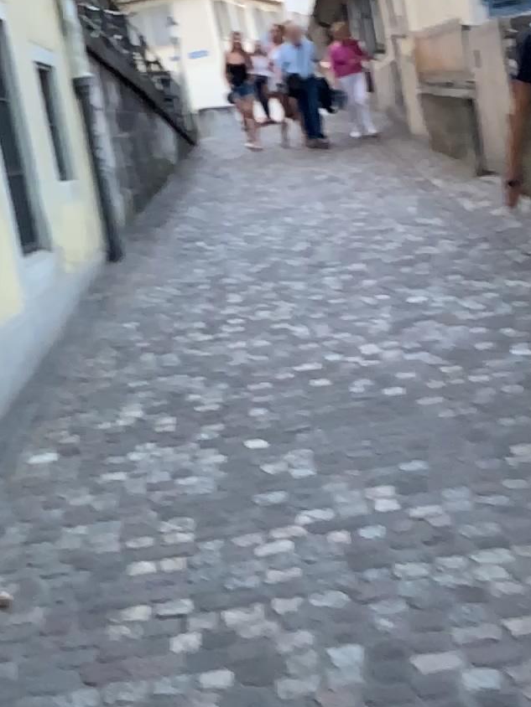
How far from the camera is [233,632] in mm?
3253

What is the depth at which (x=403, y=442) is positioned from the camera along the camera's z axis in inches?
177

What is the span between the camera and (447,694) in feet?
9.20

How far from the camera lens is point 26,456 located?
16.4 ft

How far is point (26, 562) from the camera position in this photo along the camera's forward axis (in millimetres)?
3907

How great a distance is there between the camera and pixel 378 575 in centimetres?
345
